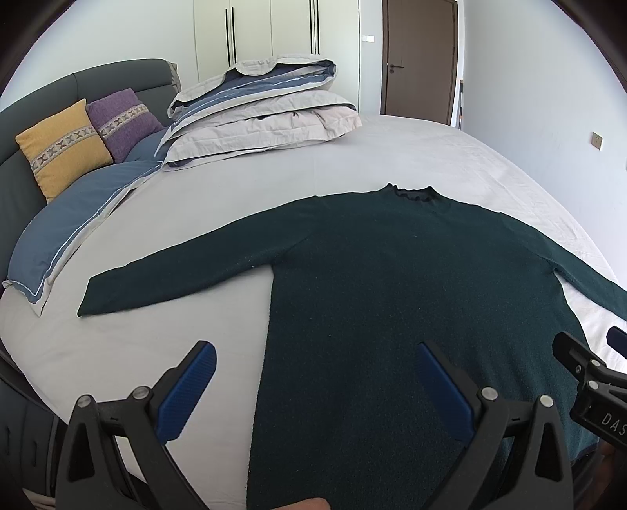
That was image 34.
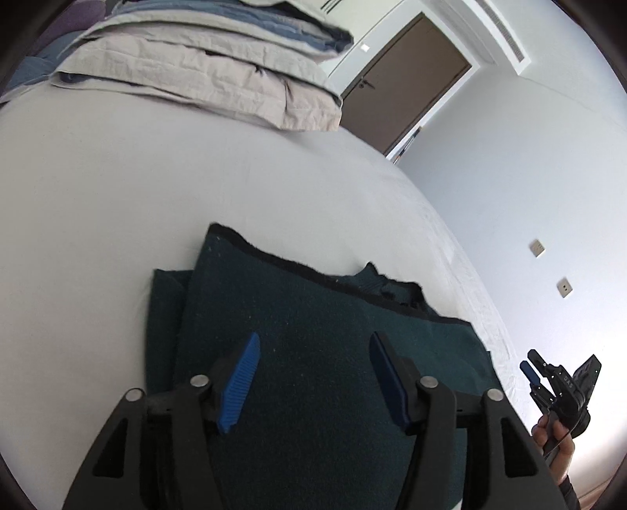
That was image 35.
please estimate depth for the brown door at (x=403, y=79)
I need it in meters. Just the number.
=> 1.893
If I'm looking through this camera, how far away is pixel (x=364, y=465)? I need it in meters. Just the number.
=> 0.117
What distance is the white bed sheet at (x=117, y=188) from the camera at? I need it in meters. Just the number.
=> 0.149
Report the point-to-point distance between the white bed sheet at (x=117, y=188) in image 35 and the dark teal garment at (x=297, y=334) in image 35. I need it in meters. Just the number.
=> 0.200
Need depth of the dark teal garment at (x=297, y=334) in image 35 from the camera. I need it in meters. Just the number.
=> 0.163
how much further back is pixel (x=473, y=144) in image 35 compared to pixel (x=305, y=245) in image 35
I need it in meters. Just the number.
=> 1.345
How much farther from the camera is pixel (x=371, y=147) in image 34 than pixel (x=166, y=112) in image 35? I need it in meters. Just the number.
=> 0.413
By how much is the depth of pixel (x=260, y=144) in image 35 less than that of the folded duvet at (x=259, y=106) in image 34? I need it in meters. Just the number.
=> 0.280
